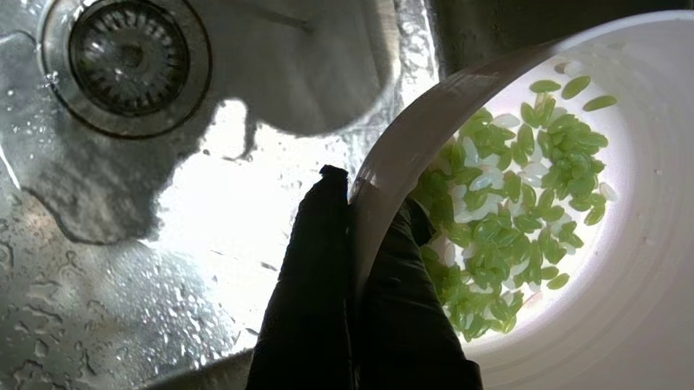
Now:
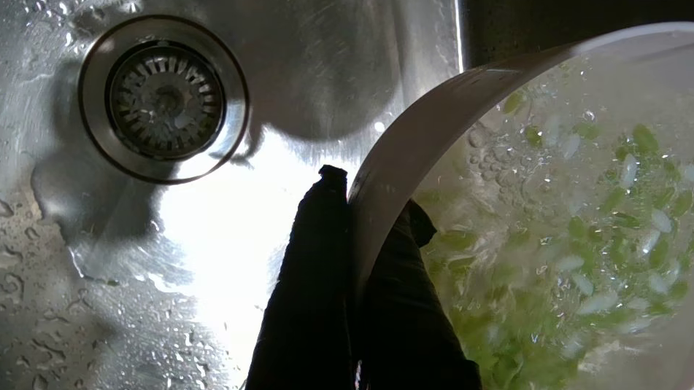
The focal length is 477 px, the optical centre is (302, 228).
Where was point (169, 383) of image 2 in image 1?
[166, 339]
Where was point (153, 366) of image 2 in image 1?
[148, 323]
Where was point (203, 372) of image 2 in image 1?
[198, 326]
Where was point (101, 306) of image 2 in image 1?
[91, 267]
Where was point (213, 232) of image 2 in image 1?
[191, 186]
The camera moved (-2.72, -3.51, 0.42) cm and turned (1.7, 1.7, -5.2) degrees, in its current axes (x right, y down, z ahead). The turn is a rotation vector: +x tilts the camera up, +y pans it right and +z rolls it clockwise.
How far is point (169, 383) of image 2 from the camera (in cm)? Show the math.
In image 1: (166, 339)
Lens distortion: small
With the camera's turn undone = (166, 339) rotated by (-1.7, -1.7, 5.2) degrees = (139, 341)
Shift in y = 341 − 383 = -42 px
Pixels from centre = 341 − 228 = 113 px
Depth = (focal length × move down − pixels from centre × move ahead) ÷ shift = (477 × (-3.51) − 113 × 0.42) ÷ (-42) = (-1674.27 − 47.46) ÷ (-42) = -1721.73 ÷ (-42) = 41.0 cm
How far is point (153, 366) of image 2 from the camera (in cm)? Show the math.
In image 1: (148, 323)
Lens distortion: small
With the camera's turn undone = (148, 323) rotated by (-1.7, -1.7, 5.2) degrees = (122, 324)
Shift in y = 324 − 366 = -42 px
Pixels from centre = 324 − 228 = 96 px
Depth = (focal length × move down − pixels from centre × move ahead) ÷ shift = (477 × (-3.51) − 96 × 0.42) ÷ (-42) = (-1674.27 − 40.32) ÷ (-42) = -1714.59 ÷ (-42) = 40.8 cm
